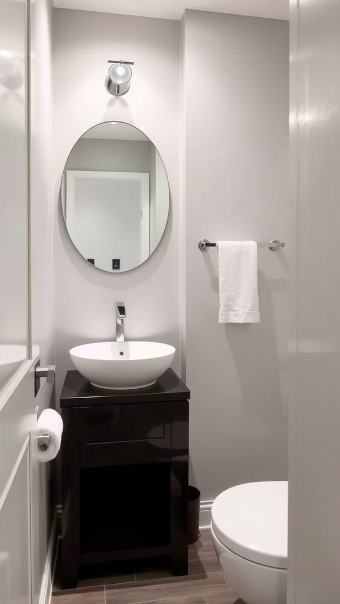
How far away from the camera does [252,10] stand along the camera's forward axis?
7.72ft

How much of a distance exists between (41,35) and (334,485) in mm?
1819

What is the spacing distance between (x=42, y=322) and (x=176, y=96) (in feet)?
4.62

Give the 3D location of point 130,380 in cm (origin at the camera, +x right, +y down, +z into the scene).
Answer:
(-16, 32, 198)

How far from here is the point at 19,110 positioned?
0.98 m

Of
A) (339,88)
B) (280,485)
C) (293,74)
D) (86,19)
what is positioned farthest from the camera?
(86,19)

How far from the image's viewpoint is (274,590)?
140 cm

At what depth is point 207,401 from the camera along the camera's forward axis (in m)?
2.43

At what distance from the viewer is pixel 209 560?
215 cm

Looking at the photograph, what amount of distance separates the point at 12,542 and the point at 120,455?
1.09 m

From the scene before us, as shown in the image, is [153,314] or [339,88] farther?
[153,314]

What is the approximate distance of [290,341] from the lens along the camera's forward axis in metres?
0.97

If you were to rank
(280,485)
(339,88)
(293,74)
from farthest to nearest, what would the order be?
(280,485), (293,74), (339,88)

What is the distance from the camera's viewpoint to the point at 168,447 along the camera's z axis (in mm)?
2002

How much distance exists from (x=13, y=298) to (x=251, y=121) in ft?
6.16

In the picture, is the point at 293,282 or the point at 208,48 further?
the point at 208,48

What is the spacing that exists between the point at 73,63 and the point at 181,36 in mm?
562

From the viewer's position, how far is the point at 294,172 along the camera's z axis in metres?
0.95

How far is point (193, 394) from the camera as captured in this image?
7.91 feet

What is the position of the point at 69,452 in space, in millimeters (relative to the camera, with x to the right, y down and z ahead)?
(-397, 596, 1928)

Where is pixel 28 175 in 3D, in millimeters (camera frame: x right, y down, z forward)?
(-323, -288, 1106)

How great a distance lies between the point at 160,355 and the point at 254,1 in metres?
1.70

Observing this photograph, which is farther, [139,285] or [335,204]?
[139,285]
